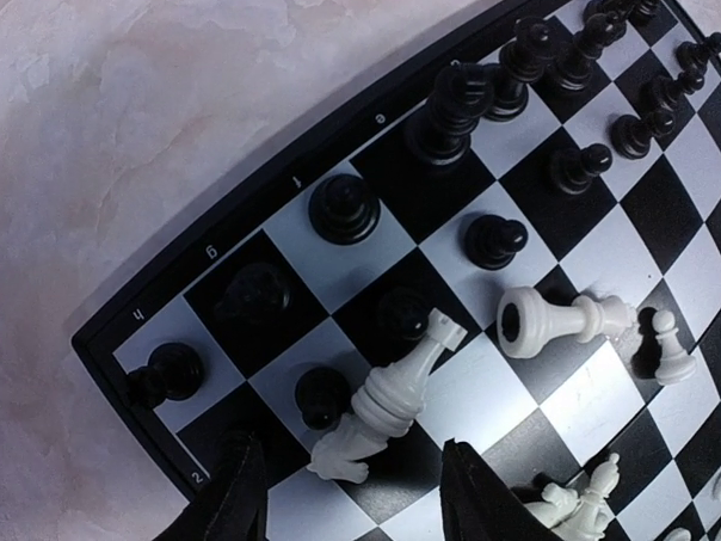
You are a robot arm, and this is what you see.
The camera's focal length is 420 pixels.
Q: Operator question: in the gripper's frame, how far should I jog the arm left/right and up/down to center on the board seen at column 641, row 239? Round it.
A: right 10 cm; up 4 cm
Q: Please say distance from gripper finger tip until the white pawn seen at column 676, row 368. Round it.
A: 10 cm
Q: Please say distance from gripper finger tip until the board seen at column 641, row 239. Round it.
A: 11 cm
